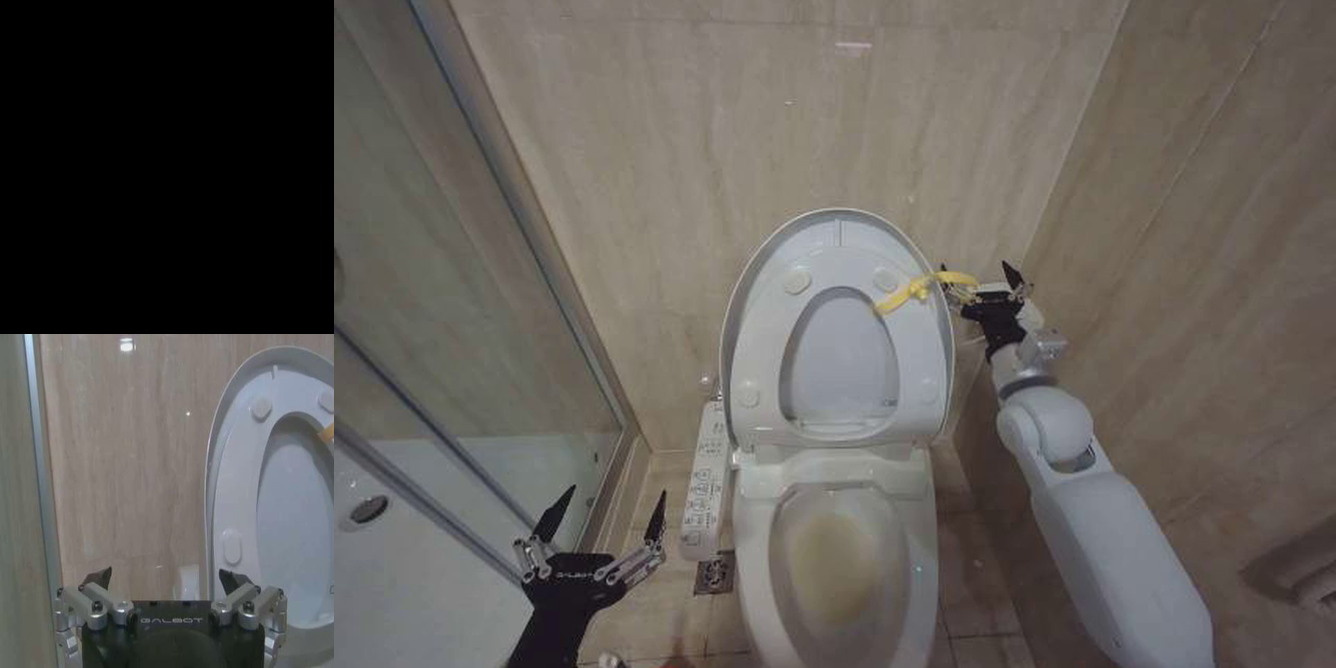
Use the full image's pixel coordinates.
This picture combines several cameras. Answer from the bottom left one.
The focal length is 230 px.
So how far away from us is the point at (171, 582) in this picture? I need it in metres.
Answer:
0.771
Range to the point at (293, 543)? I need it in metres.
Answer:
0.488
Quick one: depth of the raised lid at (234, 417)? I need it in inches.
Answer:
18.1
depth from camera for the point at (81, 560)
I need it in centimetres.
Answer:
73.4
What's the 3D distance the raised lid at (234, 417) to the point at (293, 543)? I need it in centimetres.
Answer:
23.7
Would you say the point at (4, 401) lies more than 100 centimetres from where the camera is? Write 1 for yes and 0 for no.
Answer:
0
